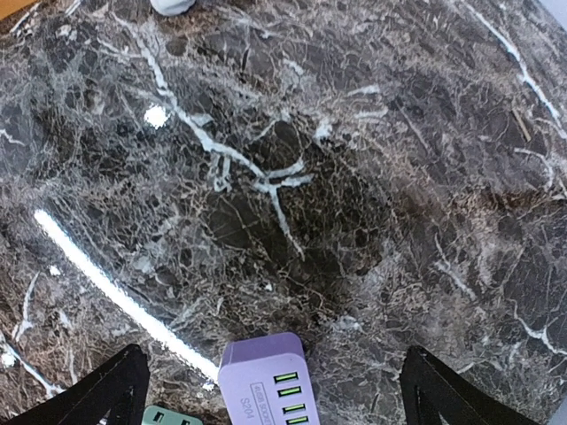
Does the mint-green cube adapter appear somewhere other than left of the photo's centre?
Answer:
no
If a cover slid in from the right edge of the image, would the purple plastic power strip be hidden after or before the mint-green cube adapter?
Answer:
before
